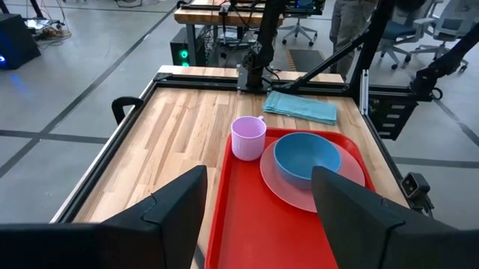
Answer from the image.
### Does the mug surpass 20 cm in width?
no

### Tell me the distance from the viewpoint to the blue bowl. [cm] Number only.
63.4

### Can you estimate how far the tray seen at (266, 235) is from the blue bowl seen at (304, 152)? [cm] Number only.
24.4

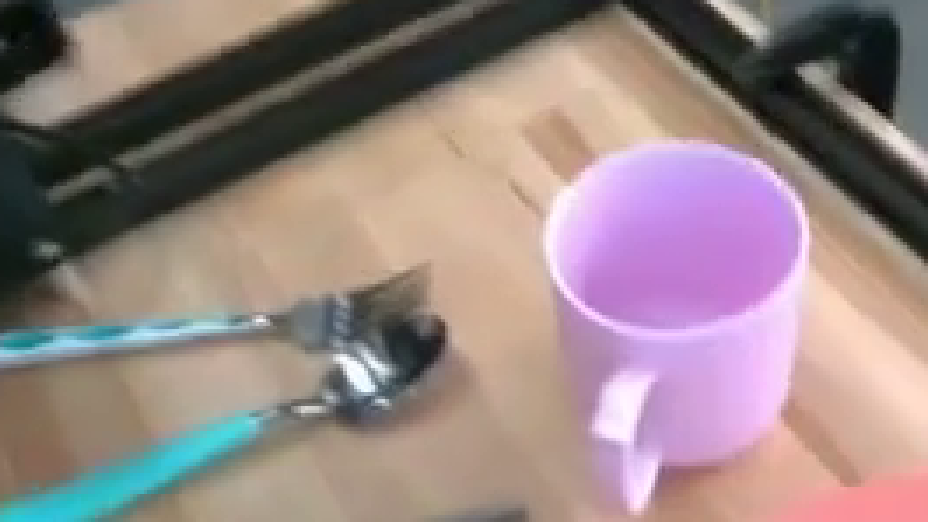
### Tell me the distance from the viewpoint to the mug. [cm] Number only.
41.0

